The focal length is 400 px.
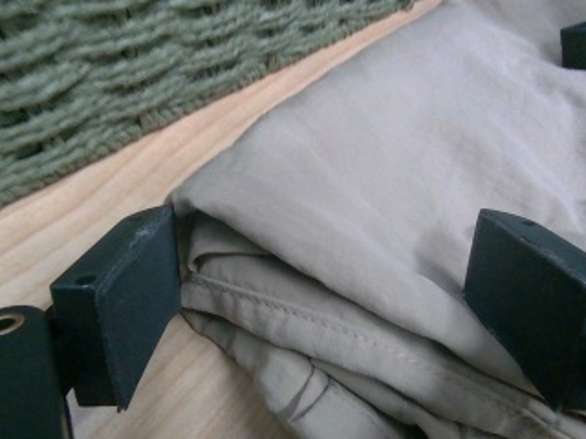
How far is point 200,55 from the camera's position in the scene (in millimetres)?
122

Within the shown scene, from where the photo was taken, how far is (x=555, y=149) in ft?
0.473

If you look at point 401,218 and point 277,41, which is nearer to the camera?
point 401,218

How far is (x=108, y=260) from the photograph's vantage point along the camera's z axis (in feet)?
0.220

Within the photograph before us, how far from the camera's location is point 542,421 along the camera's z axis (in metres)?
0.073

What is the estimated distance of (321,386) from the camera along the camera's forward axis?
0.080m

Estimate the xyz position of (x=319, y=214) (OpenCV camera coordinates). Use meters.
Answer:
(0.006, -0.001, 0.084)

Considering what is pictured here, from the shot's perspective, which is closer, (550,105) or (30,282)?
(30,282)

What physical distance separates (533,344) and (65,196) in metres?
0.120

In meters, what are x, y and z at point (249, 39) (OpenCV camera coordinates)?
(-0.015, -0.061, 0.134)

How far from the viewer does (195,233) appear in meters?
0.086

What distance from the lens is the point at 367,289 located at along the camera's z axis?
0.256ft

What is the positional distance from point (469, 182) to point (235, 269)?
0.253ft

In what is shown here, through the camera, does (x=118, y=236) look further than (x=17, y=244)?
No

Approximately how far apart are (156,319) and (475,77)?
14.4 cm

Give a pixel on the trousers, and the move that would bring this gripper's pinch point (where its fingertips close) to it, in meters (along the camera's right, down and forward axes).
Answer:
(412, 209), offset (0.023, -0.010, -0.009)

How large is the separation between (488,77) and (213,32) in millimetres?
108

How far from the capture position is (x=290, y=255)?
7.9 centimetres
